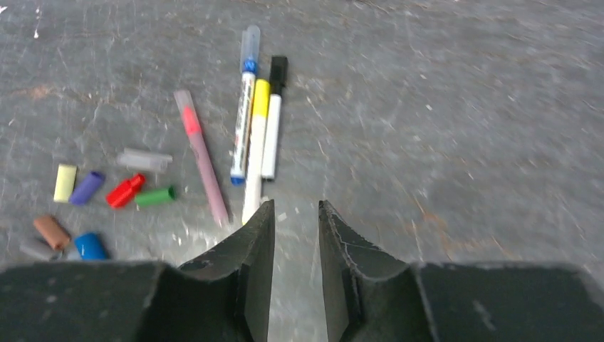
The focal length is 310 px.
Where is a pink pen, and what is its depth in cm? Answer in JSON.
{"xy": [181, 95], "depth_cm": 25.8}
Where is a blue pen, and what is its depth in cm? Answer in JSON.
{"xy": [250, 42], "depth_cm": 25.9}
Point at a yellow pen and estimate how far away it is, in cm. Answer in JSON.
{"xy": [263, 87], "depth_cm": 25.1}
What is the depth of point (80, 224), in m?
0.26
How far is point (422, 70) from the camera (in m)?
0.25
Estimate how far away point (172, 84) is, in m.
0.27
